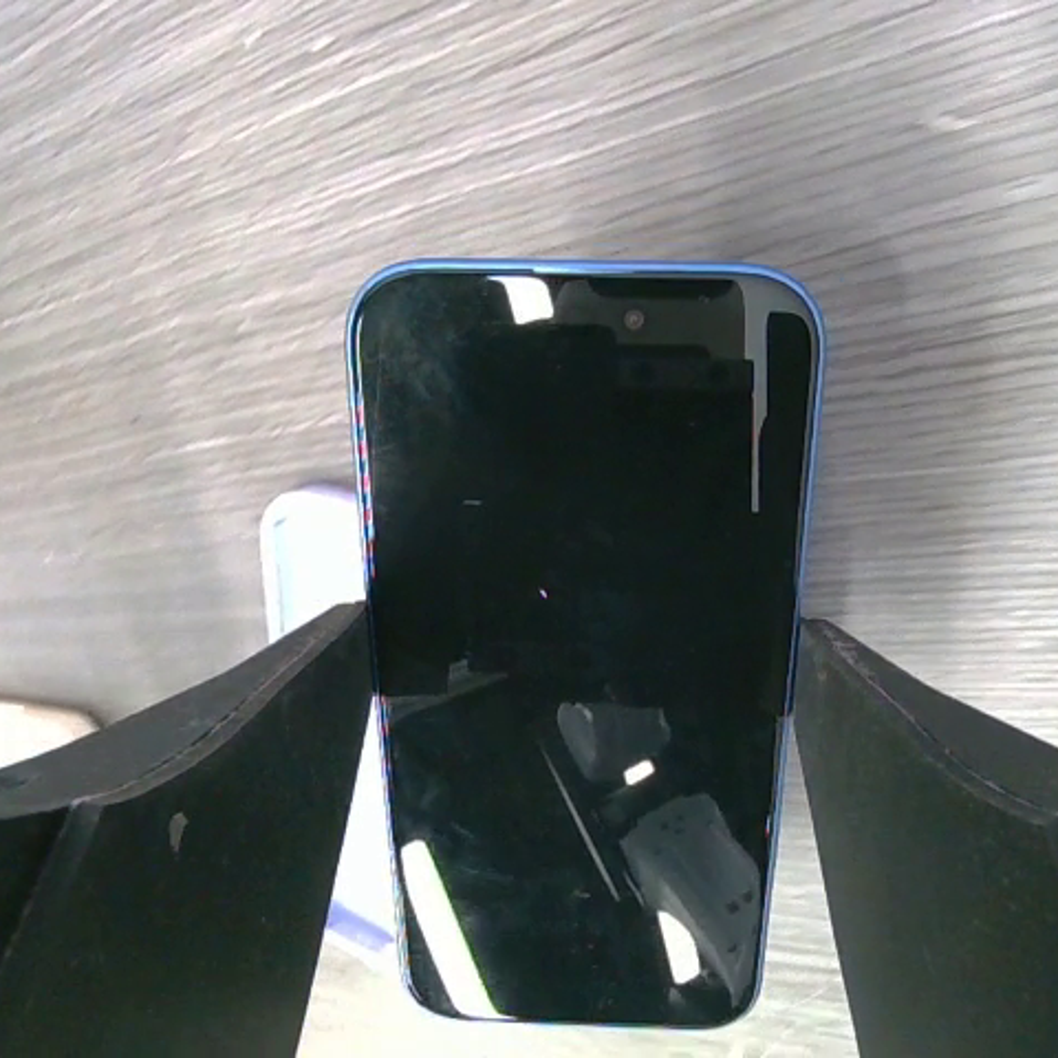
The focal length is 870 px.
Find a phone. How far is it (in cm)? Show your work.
Pixel: (585, 430)
Endpoints: (373, 637), (794, 647)
Size in the image = √((794 − 373)² + (647 − 637)²) = 421 px
True size ≈ 6.9 cm
Distance = focal length × true size ÷ size in the image = 870 × 6.9 ÷ 421 = 14.3 cm
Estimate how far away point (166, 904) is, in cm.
7.6
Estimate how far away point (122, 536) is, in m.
0.286
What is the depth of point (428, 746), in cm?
15.0
